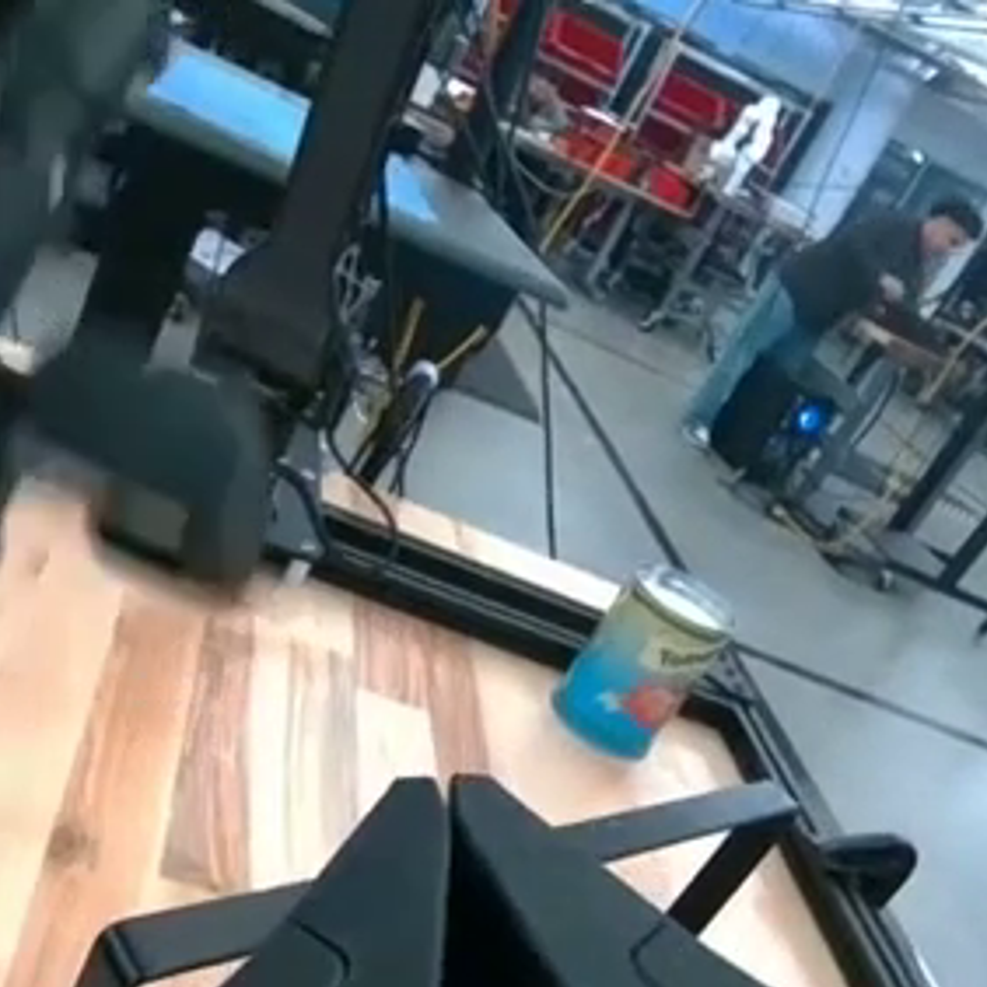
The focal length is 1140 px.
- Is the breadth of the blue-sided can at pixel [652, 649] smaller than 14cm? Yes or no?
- yes
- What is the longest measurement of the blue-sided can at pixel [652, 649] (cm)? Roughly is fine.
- End to end, the blue-sided can at pixel [652, 649] spans about 11cm.
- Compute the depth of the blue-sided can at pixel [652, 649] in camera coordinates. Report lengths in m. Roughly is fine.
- From where the picture was taken, the blue-sided can at pixel [652, 649] is about 0.64m away.
